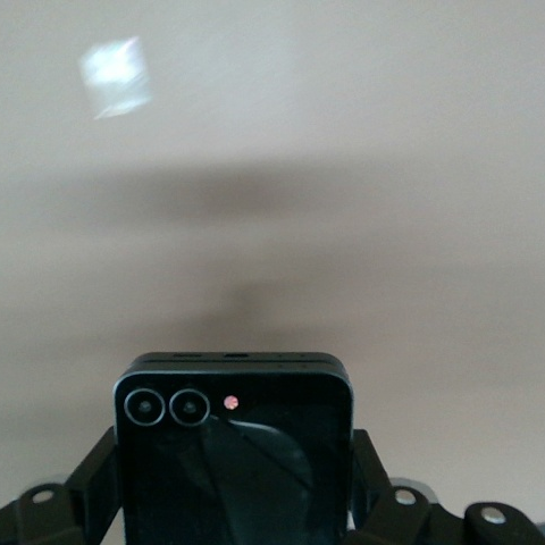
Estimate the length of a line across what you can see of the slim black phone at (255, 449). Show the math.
Real span ~ 7.1 cm
Edges: (117, 449), (351, 449)
Span in the image = 351 - 117 = 234 px
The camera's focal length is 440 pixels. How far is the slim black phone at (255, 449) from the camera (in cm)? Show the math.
Distance = focal length * real span / span in the image = 440 * 7.1 / 234 = 13.4 cm
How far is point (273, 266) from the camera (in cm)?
25.7
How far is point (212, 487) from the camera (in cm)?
13.4
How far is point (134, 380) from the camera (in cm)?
12.9
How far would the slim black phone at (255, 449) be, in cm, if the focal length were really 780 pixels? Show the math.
Distance = focal length * real span / span in the image = 780 * 7.1 / 234 = 23.7 cm
